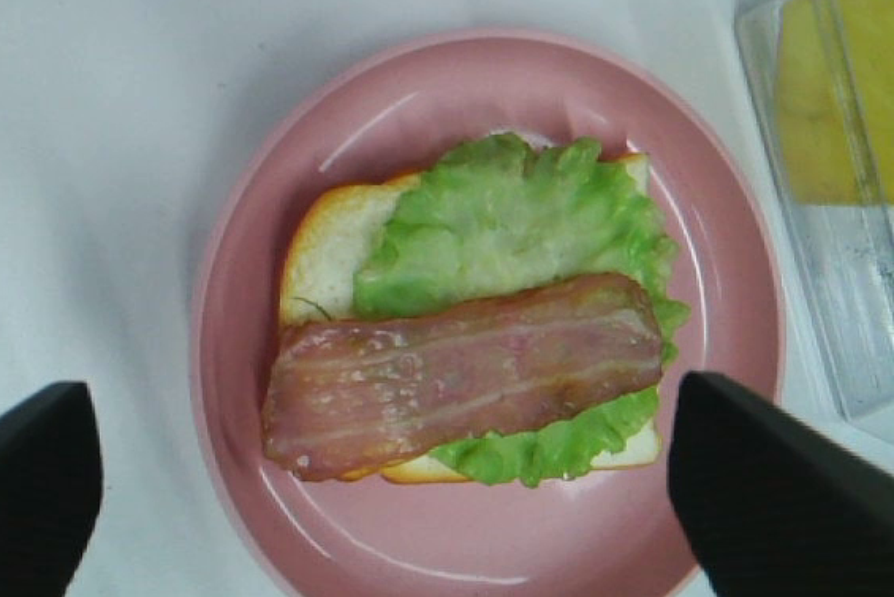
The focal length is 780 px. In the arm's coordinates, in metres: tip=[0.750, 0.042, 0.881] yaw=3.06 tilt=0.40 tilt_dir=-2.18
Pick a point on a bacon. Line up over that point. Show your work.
Bacon: at (364, 396)
Where the gripper would land: (292, 316)
Offset right in the image ≈ 0.022 m
Offset up in the image ≈ -0.024 m
Image right, in the arm's axes = (cos(yaw), sin(yaw)) = (cos(3.06), sin(3.06)) = (-0.997, 0.082)
Image up, in the arm's axes = (-sin(yaw), cos(yaw)) = (-0.082, -0.997)
Move = offset right * image right + offset up * image up = 0.022 * (-0.997, 0.082) + (-0.024) * (-0.082, -0.997) = (-0.020, 0.026) m
Target = tip + move = (0.750, 0.042) + (-0.020, 0.026) = (0.730, 0.068) m
Distance to move = sqrt((-0.020)^2 + 0.026^2) = 0.033 m
Already lined up (within 0.02 m)? 0.033 >= 0.02, so no
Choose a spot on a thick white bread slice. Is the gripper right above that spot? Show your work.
Thick white bread slice: at (336, 233)
Where the gripper would land: (292, 316)
Offset right in the image ≈ 0.014 m
Offset up in the image ≈ 0.026 m
Image right, in the arm's axes = (cos(yaw), sin(yaw)) = (cos(3.06), sin(3.06)) = (-0.997, 0.082)
Image up, in the arm's axes = (-sin(yaw), cos(yaw)) = (-0.082, -0.997)
Move = offset right * image right + offset up * image up = 0.014 * (-0.997, 0.082) + 0.026 * (-0.082, -0.997) = (-0.016, -0.025) m
Target = tip + move = (0.750, 0.042) + (-0.016, -0.025) = (0.734, 0.017) m
Distance to move = sqrt((-0.016)^2 + (-0.025)^2) = 0.030 m
Lined up (within 0.02 m)? 0.030 >= 0.02, so no
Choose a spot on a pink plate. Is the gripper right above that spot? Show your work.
Pink plate: at (470, 561)
Where the gripper would land: (292, 316)
Offset right in the image ≈ 0.068 m
Offset up in the image ≈ -0.091 m
Image right, in the arm's axes = (cos(yaw), sin(yaw)) = (cos(3.06), sin(3.06)) = (-0.997, 0.082)
Image up, in the arm's axes = (-sin(yaw), cos(yaw)) = (-0.082, -0.997)
Move = offset right * image right + offset up * image up = 0.068 * (-0.997, 0.082) + (-0.091) * (-0.082, -0.997) = (-0.060, 0.096) m
Target = tip + move = (0.750, 0.042) + (-0.060, 0.096) = (0.690, 0.138) m
Distance to move = sqrt((-0.060)^2 + 0.096^2) = 0.113 m
Lined up (within 0.02 m)? 0.113 >= 0.02, so no
